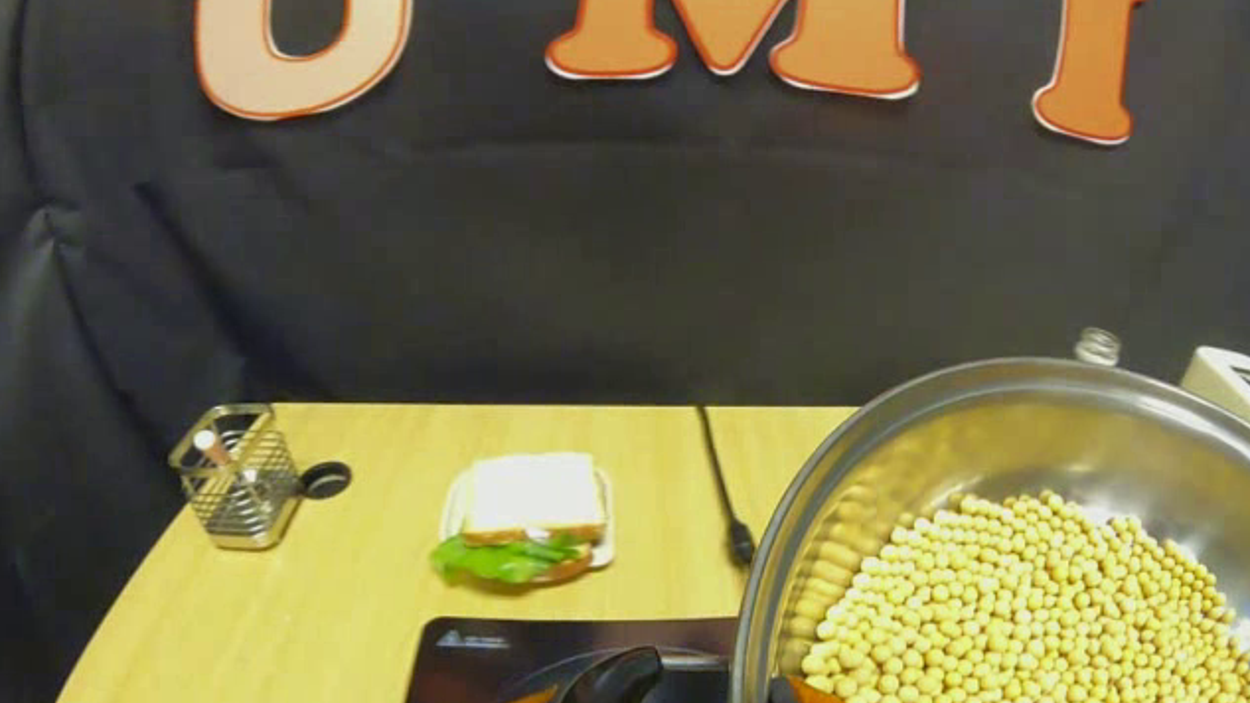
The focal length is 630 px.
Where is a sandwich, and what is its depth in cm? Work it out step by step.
Pixel: (528, 530)
Edges: (459, 518), (607, 518)
Span in the image = 607 − 459 = 148 px
Actual span ≈ 11.5 cm
Distance = focal length × actual span ÷ span in the image = 630 × 11.5 ÷ 148 = 49.0 cm
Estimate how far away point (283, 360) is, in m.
0.70
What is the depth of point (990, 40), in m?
0.47
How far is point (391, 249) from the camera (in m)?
0.62
